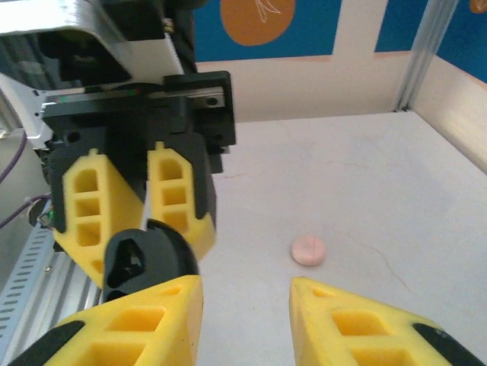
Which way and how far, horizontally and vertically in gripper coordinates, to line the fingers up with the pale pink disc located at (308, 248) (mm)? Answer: It's 93 millimeters right and 209 millimeters down.
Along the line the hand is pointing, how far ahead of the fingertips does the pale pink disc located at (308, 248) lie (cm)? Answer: 27.9 centimeters ahead.
